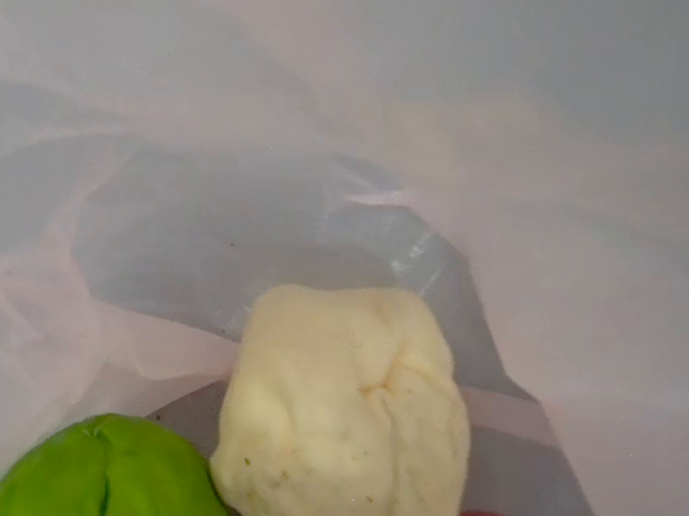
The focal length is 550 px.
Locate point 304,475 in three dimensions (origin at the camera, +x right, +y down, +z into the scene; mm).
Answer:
(-9, 49, 130)

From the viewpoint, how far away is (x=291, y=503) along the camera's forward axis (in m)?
0.13

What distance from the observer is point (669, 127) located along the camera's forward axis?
246 mm

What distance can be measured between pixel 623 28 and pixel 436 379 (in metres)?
0.18

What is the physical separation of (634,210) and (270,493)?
0.531ft

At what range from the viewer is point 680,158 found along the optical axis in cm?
23.9

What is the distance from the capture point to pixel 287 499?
0.13m

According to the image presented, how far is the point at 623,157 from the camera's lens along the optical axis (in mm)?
240

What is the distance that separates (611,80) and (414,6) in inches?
3.39

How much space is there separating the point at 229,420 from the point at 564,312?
0.12 meters

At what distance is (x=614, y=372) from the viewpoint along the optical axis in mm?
199

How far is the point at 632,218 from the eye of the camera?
0.745 ft

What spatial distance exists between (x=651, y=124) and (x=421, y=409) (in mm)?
149

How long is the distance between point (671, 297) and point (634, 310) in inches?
0.46

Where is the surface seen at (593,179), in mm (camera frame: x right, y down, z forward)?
(81, -23, 235)

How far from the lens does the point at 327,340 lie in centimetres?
14.9

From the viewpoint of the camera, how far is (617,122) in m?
0.25

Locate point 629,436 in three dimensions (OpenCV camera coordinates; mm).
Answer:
(80, 51, 190)
